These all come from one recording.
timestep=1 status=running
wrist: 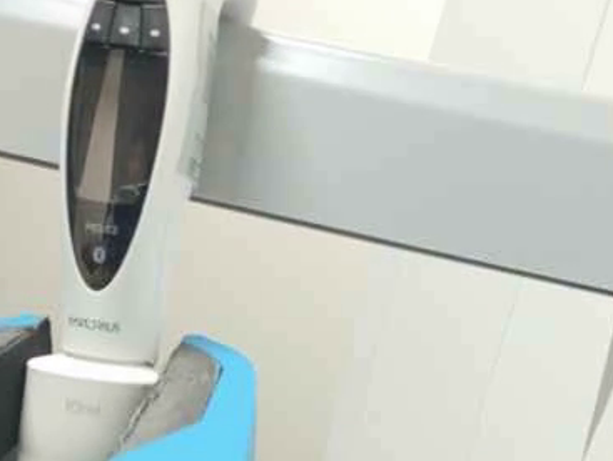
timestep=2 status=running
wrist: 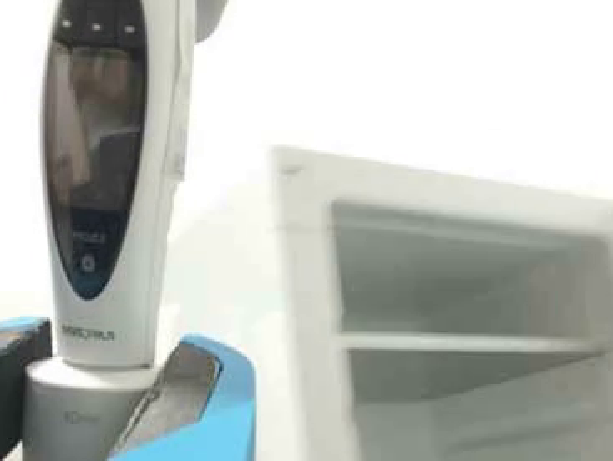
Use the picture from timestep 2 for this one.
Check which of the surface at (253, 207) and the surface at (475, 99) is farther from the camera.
surface at (475, 99)
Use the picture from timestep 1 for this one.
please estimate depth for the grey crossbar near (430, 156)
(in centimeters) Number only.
19.7
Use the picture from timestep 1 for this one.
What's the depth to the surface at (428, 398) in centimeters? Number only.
37.5
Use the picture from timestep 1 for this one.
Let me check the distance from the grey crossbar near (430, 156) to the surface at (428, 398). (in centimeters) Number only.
21.1
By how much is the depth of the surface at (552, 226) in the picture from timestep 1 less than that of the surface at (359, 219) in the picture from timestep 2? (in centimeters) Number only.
28.9
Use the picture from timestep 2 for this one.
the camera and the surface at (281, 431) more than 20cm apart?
yes
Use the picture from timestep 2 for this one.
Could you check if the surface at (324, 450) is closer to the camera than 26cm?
no
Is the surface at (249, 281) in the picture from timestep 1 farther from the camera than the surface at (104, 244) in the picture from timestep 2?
yes
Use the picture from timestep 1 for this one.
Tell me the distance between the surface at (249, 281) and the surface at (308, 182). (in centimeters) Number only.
86.4
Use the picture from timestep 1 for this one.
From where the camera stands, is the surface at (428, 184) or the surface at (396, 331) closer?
surface at (428, 184)
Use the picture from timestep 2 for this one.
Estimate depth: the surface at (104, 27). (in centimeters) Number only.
11.7
